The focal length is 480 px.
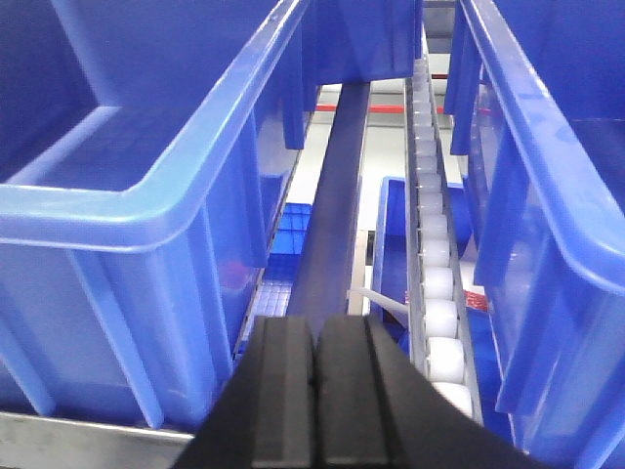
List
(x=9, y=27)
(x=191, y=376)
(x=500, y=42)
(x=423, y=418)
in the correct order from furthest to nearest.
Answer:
(x=9, y=27)
(x=500, y=42)
(x=191, y=376)
(x=423, y=418)

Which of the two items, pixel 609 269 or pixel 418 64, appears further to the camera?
pixel 418 64

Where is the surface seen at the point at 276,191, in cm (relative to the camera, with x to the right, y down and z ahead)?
(-3.1, -2.3, 43.0)

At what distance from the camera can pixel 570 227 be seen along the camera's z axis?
0.16 meters

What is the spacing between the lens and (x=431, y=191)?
0.48 metres

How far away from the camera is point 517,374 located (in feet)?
0.80

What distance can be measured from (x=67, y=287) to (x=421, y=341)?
0.777ft

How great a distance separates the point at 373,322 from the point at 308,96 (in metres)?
0.47

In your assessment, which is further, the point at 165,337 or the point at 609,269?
the point at 165,337

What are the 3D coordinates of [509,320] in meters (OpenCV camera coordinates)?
(0.114, 0.060, 0.281)

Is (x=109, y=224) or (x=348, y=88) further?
(x=348, y=88)

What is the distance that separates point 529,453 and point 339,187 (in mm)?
271

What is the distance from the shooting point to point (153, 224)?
6.48 inches

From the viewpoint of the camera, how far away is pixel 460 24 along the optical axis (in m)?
0.47

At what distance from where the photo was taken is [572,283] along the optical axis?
0.608 feet

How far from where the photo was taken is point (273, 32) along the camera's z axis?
32.2 centimetres

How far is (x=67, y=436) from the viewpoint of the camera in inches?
10.16

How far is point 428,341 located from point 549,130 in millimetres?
183

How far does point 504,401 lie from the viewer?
26.3 cm

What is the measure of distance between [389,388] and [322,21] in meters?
0.56

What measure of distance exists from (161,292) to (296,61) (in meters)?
0.29

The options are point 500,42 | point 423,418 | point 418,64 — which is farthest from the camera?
point 418,64

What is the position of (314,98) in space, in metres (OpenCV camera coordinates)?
(0.004, -0.143, 0.576)
